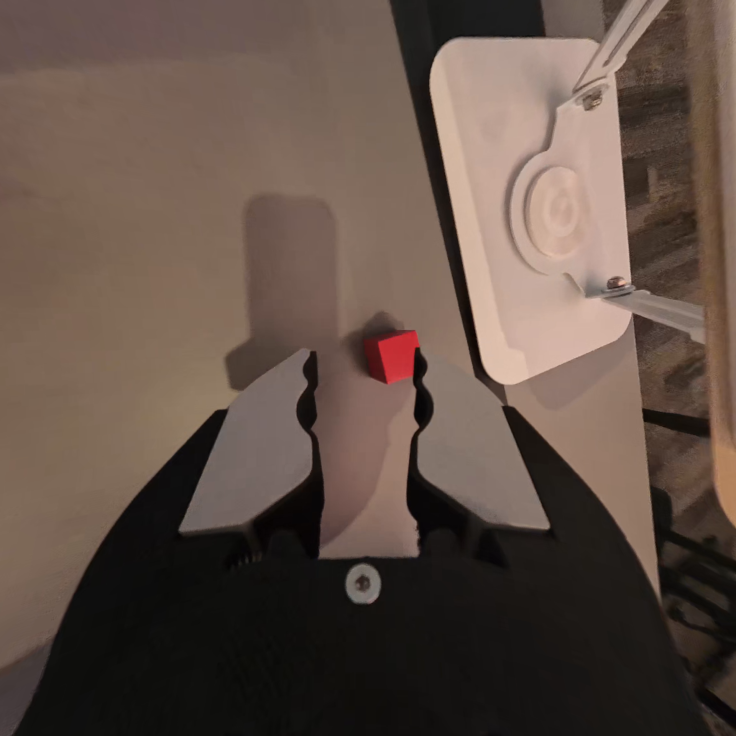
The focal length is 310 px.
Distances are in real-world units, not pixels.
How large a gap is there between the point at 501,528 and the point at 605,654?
0.071 feet

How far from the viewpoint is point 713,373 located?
11.0cm

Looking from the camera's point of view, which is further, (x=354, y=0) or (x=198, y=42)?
(x=354, y=0)

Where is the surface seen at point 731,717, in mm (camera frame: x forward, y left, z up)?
(1678, -1978, -1901)

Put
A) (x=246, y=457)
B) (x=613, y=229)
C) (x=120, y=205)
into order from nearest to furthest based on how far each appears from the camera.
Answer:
(x=246, y=457) < (x=120, y=205) < (x=613, y=229)

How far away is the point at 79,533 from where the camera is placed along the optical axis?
15.2 centimetres

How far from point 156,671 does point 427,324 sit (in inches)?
7.62

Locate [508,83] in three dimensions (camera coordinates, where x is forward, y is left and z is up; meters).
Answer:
(0.205, -0.093, 0.189)

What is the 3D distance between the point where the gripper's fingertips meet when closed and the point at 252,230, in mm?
92

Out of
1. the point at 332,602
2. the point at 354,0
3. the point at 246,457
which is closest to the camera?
the point at 332,602

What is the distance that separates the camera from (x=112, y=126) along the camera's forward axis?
0.140 m

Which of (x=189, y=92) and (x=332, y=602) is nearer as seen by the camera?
(x=332, y=602)

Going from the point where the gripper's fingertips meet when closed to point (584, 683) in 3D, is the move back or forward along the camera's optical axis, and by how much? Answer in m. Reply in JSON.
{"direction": "back", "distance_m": 0.105}

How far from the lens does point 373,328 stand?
0.195 metres

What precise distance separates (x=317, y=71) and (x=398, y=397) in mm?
191

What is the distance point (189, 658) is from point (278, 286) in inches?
6.21

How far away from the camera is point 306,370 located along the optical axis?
11.5cm

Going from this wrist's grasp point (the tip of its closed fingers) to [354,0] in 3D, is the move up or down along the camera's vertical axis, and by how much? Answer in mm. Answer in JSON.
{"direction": "up", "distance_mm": 196}

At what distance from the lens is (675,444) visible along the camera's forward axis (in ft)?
5.318

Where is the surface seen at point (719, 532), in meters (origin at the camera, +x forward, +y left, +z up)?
(1.903, -2.167, -1.015)

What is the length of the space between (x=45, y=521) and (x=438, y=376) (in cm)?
19.5

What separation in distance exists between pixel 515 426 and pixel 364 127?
18.7cm

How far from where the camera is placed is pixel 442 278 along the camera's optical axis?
8.20 inches

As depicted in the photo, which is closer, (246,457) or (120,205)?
(246,457)

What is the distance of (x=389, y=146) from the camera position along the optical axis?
186mm

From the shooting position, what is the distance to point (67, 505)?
0.149 m

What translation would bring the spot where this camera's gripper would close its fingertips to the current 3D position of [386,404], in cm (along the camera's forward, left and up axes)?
(5.9, -1.3, -3.0)
